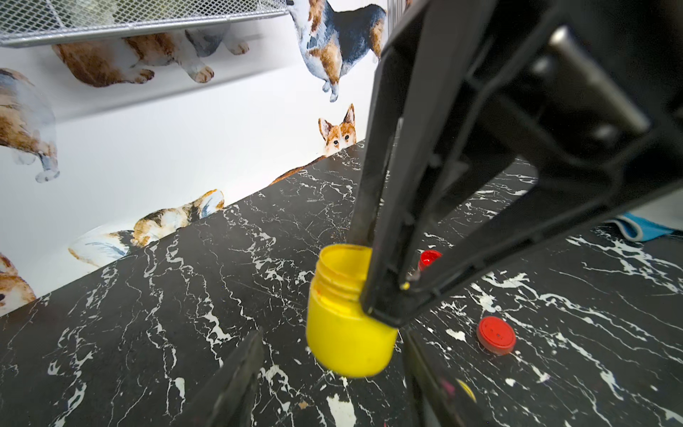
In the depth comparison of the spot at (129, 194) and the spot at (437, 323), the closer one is the spot at (437, 323).
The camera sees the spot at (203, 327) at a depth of 0.31 meters.
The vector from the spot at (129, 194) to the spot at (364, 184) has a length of 0.58 meters.
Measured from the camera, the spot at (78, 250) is 0.46 meters away.
